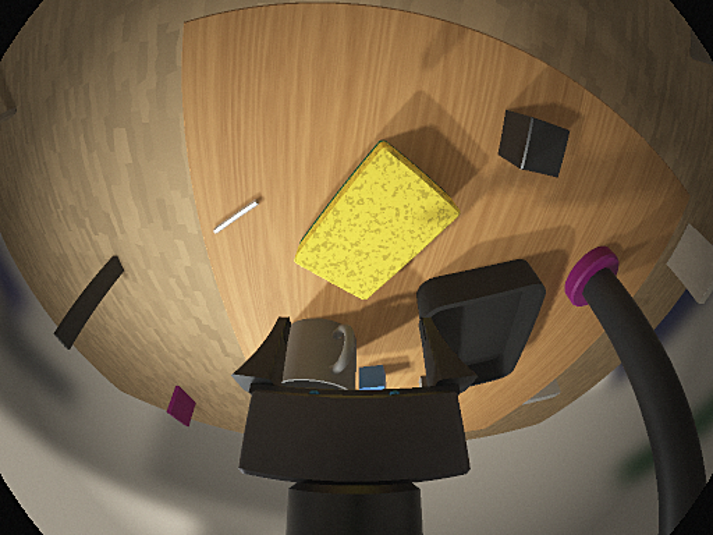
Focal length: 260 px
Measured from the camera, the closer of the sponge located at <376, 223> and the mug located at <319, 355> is the sponge.
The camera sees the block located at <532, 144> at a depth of 12 centimeters.
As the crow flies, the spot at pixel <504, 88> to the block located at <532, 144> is 5 centimeters.
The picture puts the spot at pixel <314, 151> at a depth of 17 centimeters.
